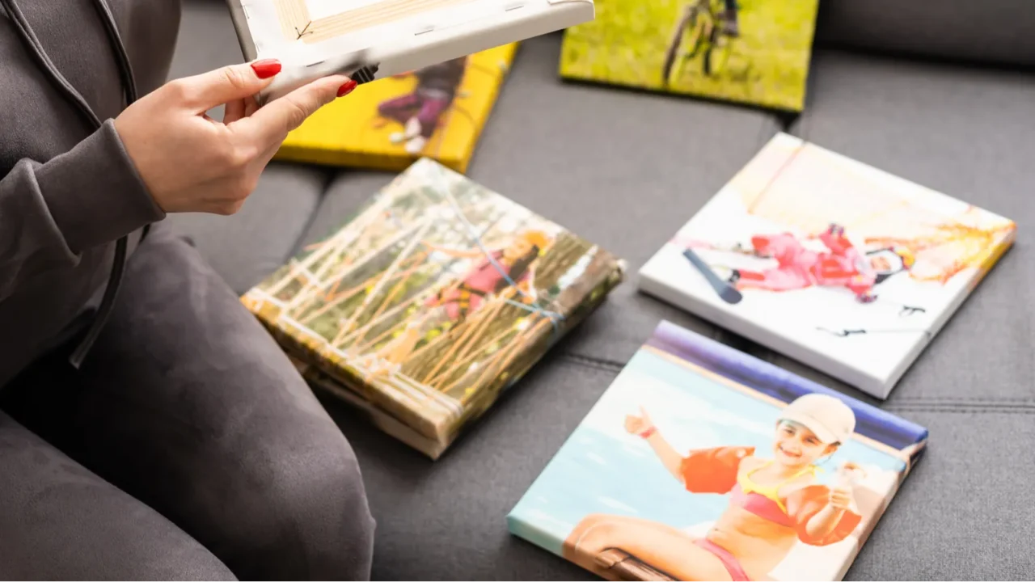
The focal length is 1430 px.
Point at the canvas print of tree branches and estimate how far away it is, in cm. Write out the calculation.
Position in the image: (436, 298)
Edge pixels: (265, 323), (622, 267)
Apparent size = √((622 − 265)² + (323 − 267)²) = 361 px
Actual size ≈ 26.6 cm
Distance = focal length × actual size / apparent size = 1430 × 26.6 / 361 = 105.4 cm
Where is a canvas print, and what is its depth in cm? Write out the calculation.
Position in the image: (718, 471)
Edge pixels: (523, 496), (920, 456)
Apparent size = √((920 − 523)² + (496 − 456)²) = 399 px
Actual size ≈ 26.4 cm
Distance = focal length × actual size / apparent size = 1430 × 26.4 / 399 = 94.6 cm
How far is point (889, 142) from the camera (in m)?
1.167
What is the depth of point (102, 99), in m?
0.903
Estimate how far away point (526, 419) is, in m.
1.005
